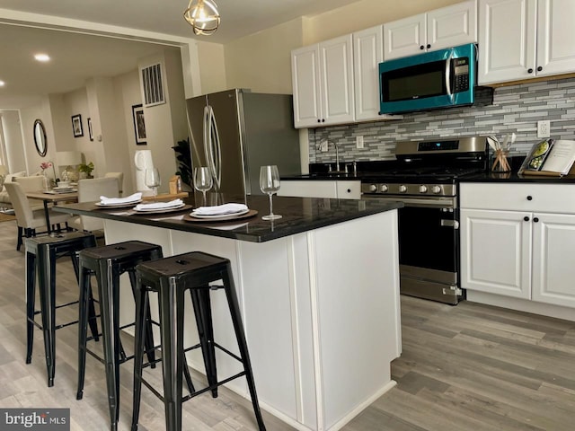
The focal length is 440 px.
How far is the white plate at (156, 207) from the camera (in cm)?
214.8
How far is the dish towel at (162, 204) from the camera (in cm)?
219.7
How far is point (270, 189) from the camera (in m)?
1.70
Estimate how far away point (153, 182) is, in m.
2.54
